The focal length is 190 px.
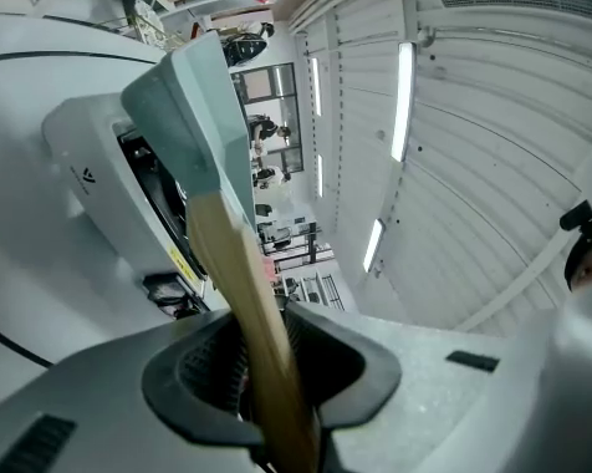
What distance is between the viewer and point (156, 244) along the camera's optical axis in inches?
6.78

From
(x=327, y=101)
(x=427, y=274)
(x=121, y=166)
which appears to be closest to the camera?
(x=121, y=166)

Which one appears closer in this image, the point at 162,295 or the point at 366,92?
the point at 162,295

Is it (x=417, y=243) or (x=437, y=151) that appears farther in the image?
(x=417, y=243)

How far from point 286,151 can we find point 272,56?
8.759 feet

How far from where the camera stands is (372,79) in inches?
86.87

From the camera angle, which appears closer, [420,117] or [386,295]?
[420,117]

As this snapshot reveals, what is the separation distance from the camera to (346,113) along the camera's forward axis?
326.9cm

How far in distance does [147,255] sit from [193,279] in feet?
0.230

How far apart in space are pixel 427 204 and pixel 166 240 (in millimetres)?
2678

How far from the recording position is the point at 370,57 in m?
2.008

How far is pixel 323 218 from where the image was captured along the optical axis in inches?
196.05

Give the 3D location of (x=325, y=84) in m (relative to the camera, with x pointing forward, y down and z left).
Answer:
(3.247, -3.199, -0.723)

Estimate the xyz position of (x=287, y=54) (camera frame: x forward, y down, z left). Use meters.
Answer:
(3.629, -4.783, 0.048)

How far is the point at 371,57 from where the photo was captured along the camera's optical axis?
6.530 feet

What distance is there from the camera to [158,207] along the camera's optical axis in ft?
0.568

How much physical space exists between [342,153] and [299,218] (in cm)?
205.3

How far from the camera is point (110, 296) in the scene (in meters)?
0.152

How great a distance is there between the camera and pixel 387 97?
212.2 cm

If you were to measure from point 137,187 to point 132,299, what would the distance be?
0.155 meters

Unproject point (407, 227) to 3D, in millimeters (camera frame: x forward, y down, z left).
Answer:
(2604, -110, -1636)

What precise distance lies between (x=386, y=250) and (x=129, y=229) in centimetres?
360.4

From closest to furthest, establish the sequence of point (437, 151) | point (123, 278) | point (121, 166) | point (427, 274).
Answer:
point (121, 166), point (123, 278), point (437, 151), point (427, 274)
